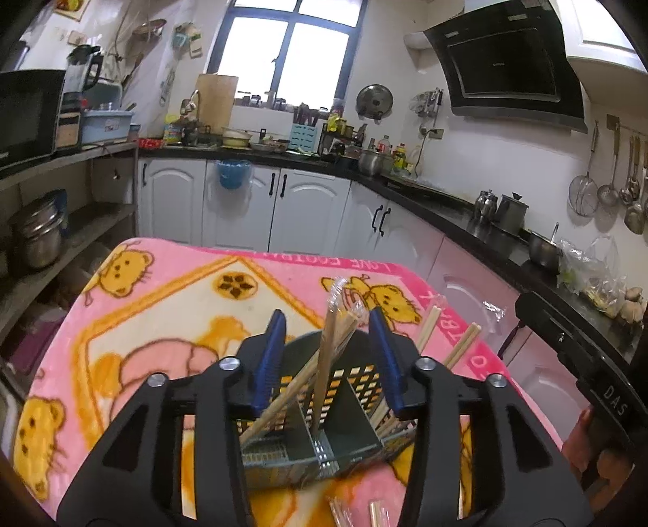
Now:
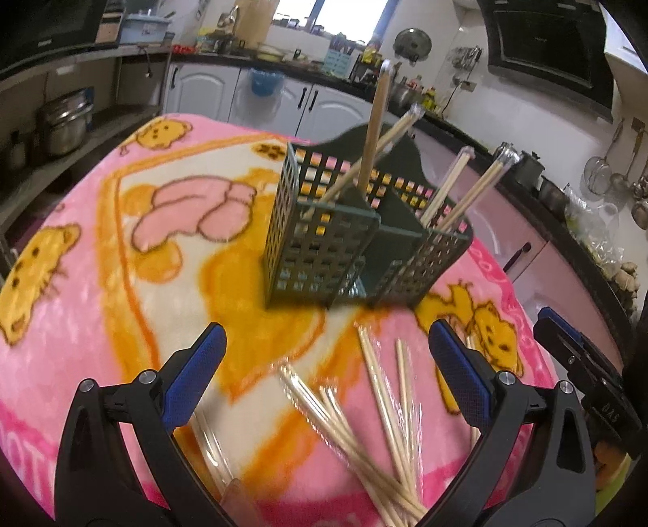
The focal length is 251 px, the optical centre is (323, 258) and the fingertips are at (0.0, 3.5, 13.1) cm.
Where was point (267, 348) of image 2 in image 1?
out of view
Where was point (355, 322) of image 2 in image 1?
[327, 496]
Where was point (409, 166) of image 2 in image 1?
[365, 351]
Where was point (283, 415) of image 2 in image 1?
out of view
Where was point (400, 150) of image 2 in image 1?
[353, 342]
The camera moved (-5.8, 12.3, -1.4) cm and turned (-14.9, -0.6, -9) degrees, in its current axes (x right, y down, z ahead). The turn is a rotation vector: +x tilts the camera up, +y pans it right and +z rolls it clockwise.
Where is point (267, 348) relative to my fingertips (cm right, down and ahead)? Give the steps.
In image 1: out of view, so can't triangulate
Depth by eye ≈ 18.3 cm
Right of the camera ≈ -4.4 cm
Down from the camera ≈ 7.0 cm
Offset = (right, down, depth) - fingertips = (-4.4, 7.0, 18.3) - (0.0, 3.5, 13.1) = (-4.4, 3.5, 5.2) cm
Is that point where the fingertips would close? no
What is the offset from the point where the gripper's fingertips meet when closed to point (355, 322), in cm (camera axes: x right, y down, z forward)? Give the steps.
In image 1: (327, 496)
Lens distortion: too large to triangulate
Depth by eye ≈ 23.1 cm
Right of the camera ≈ 3.1 cm
Down from the camera ≈ 6.1 cm
Offset = (right, down, depth) - fingertips = (3.1, 6.1, 23.1) - (0.0, 3.5, 13.1) = (3.1, 2.6, 10.0) cm
Is that point where the fingertips would close? no
